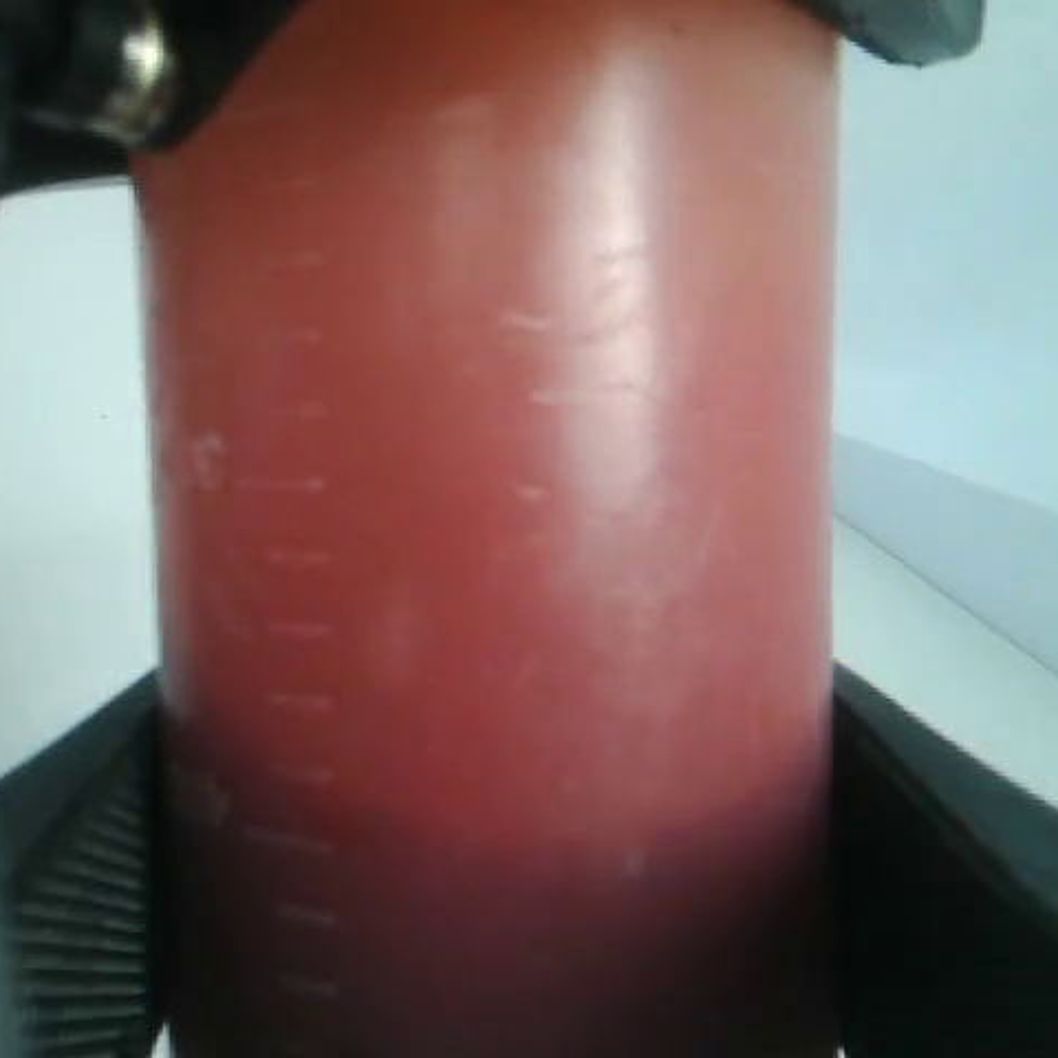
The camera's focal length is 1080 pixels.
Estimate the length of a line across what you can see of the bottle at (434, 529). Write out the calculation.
True span: about 5.8 cm
Endpoints: (159, 529), (827, 529)
Span in pixels = 827 - 159 = 668 px
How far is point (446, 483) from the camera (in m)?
0.078
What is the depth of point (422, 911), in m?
0.080
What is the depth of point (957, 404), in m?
0.411
